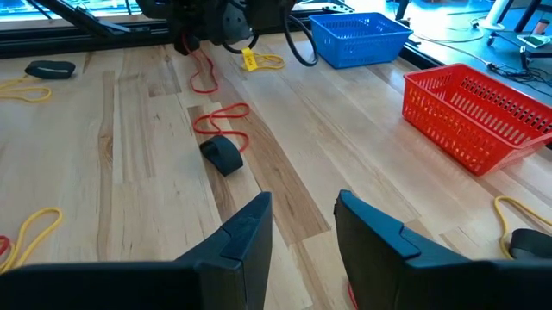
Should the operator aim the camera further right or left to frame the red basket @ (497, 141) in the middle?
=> right
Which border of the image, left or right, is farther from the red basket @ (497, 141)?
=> left
